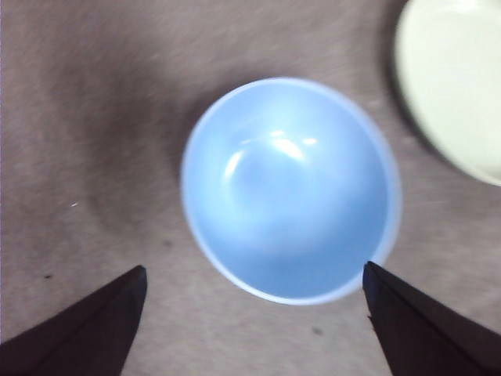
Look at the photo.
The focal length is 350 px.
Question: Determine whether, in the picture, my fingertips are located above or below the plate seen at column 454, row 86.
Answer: In the picture, the fingertips are below the plate seen at column 454, row 86.

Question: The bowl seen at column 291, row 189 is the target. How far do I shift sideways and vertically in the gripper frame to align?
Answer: The in-plane displacement from the gripper axis to the bowl seen at column 291, row 189 amounts to 0.025 m to the right and 0.023 m down.

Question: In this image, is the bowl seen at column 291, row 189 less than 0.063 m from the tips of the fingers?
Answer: no

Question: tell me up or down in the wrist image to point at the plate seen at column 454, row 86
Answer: To aim directly at the plate seen at column 454, row 86, the end effector must shift, in its own camera frame, up.

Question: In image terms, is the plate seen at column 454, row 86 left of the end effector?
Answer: no

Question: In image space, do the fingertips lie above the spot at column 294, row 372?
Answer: Yes.

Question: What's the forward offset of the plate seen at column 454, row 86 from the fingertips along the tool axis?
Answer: Along the tool axis, the plate seen at column 454, row 86 sits beyond the tool tip by 0.233 m.

